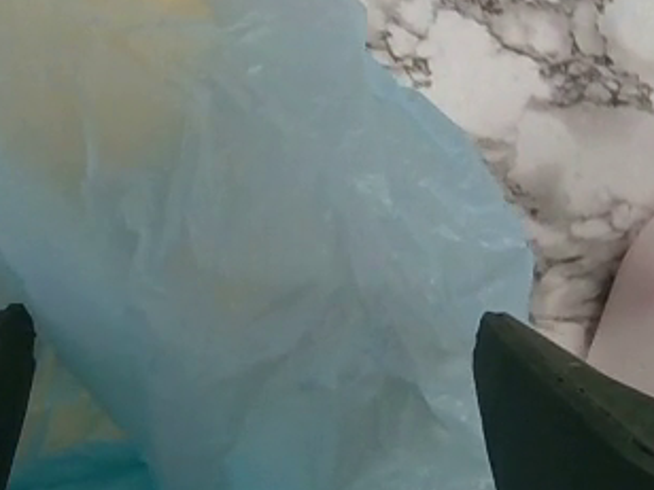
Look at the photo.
<question>What is the distance between the camera and the spot at pixel (608, 467)? No need to be exact. Spell it out.</question>
<answer>Ninety-two millimetres.</answer>
<question>Which is the more distant of the spot at pixel (618, 1) and the spot at pixel (58, 102)?</question>
<answer>The spot at pixel (618, 1).</answer>
<question>what is distance of the spot at pixel (39, 321) to the camera
No need to be exact. Spell it out.</question>
<answer>One hundred fifty-one millimetres.</answer>
<question>How far back from the lens is the spot at pixel (100, 138)? No need to be exact. Spell it out.</question>
<answer>One hundred fifty-six millimetres.</answer>
